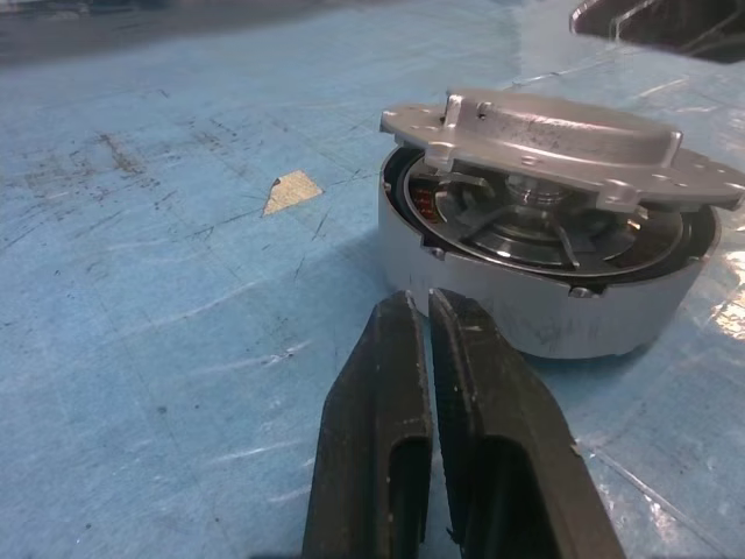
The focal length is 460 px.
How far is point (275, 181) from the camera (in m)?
0.203
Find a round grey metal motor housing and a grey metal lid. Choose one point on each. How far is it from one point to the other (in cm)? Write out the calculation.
Round grey metal motor housing: pixel (573, 313), depth: about 10.9 cm
Grey metal lid: pixel (626, 157), depth: about 11.5 cm
Difference across the image: about 4.2 cm
Depth difference = 11.5 - 10.9 = 0.6 cm
Distance = sqrt(difference across the image^2 + depth difference^2) = sqrt(4.2^2 + 0.6^2) = 4.2 cm
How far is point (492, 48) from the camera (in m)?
0.364
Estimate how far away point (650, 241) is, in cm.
12.2
